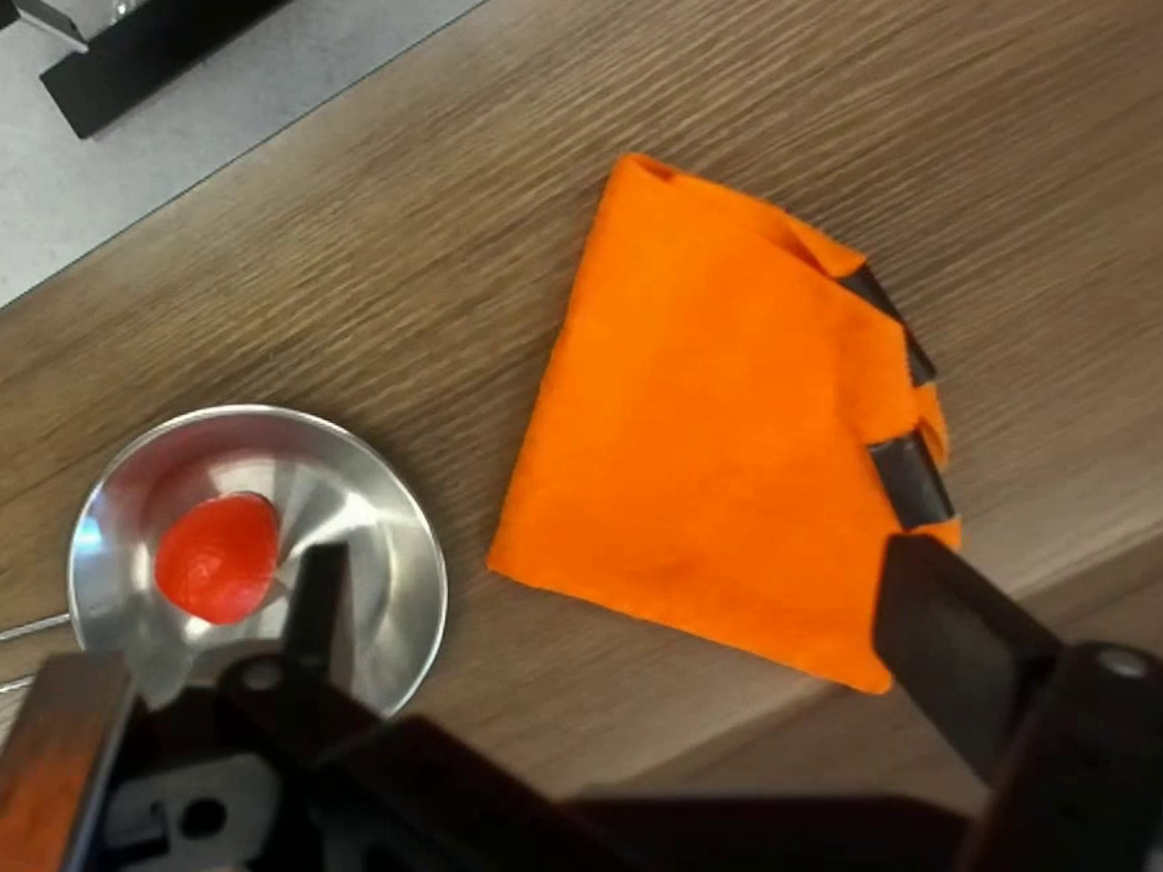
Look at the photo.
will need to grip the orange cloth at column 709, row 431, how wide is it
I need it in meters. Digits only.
0.143
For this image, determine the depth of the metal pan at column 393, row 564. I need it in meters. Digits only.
0.376
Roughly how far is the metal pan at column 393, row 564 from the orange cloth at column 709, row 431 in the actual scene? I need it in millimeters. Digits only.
130
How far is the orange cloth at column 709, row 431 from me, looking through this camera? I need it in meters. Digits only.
0.360
